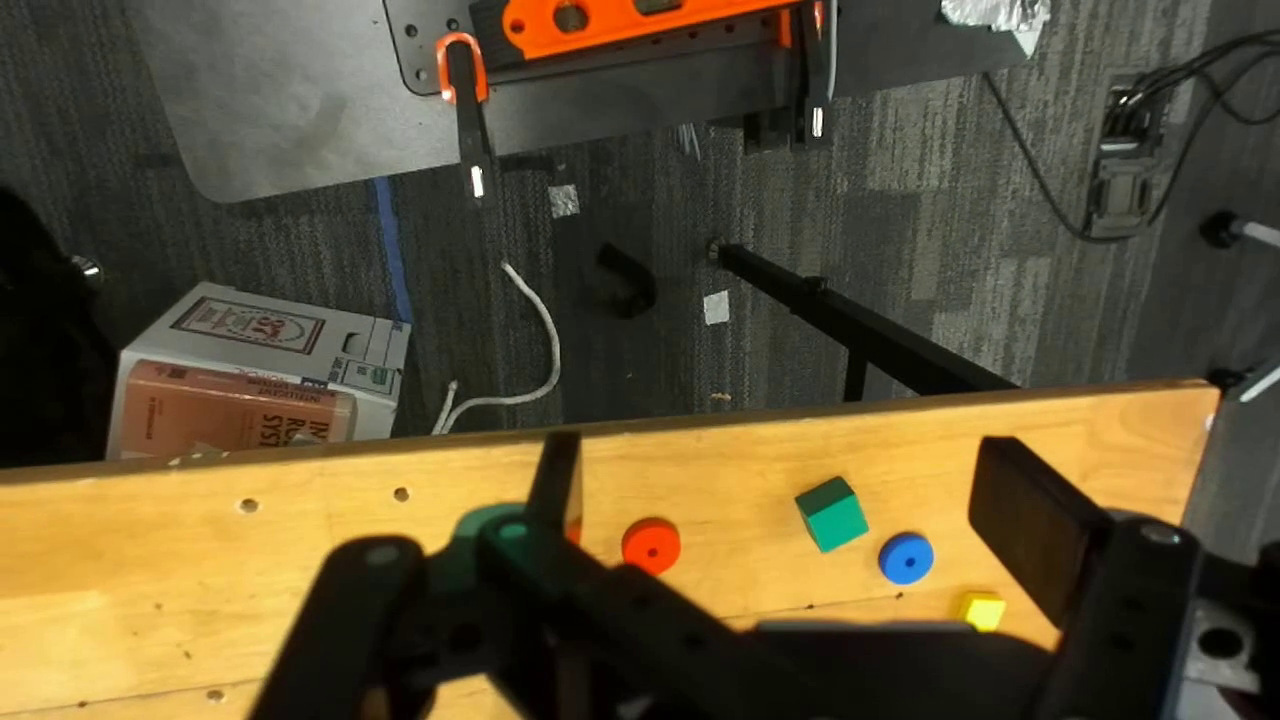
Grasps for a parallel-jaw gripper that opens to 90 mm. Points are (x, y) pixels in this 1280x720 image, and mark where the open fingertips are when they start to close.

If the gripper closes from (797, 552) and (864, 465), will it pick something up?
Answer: Yes

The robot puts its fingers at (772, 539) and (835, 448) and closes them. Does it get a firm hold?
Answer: No

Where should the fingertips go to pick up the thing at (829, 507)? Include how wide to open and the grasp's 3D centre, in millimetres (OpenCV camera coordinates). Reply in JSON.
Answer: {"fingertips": [[788, 531], [864, 488]], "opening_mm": 56, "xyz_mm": [120, 94, 476]}

